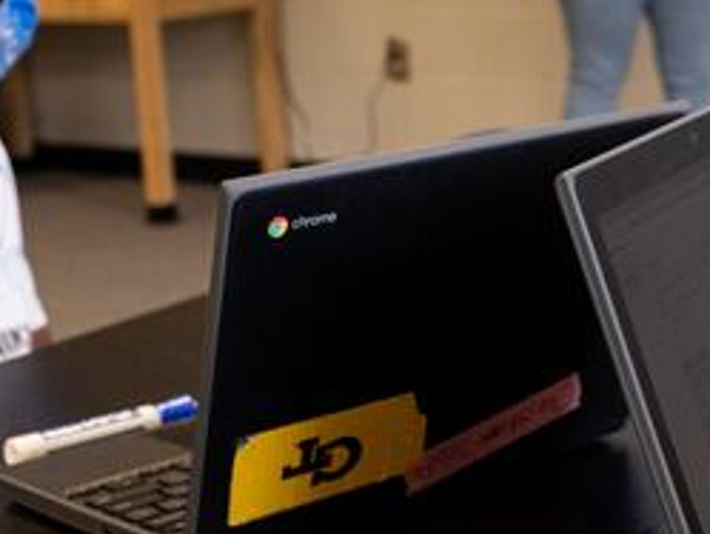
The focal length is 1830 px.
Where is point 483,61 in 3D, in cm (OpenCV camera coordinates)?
(33, -53, 468)

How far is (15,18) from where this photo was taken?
1785mm

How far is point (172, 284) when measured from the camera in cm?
431

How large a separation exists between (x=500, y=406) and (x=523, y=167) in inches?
5.6

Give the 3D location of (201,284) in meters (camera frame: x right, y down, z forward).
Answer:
(-0.35, 0.04, 4.29)

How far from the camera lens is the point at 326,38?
16.4 ft

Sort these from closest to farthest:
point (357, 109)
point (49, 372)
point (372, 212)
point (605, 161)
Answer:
1. point (605, 161)
2. point (372, 212)
3. point (49, 372)
4. point (357, 109)

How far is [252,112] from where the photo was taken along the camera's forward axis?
207 inches

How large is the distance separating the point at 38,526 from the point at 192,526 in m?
0.14

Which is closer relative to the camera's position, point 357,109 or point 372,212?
point 372,212

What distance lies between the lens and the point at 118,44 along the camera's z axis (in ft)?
18.3

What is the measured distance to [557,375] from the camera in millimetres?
1082

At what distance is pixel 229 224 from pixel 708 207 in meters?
0.23

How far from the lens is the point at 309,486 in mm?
966

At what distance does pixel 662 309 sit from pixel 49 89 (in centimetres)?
513

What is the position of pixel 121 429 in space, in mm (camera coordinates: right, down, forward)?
(-145, 101, 1162)

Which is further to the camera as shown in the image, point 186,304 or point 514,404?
point 186,304

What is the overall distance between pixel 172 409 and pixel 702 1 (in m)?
2.98

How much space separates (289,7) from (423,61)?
0.48 meters

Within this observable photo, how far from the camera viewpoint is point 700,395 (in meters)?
0.80

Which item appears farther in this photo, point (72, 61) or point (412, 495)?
point (72, 61)

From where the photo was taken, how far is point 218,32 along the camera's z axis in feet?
17.3

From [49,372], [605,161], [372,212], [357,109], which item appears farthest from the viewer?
[357,109]
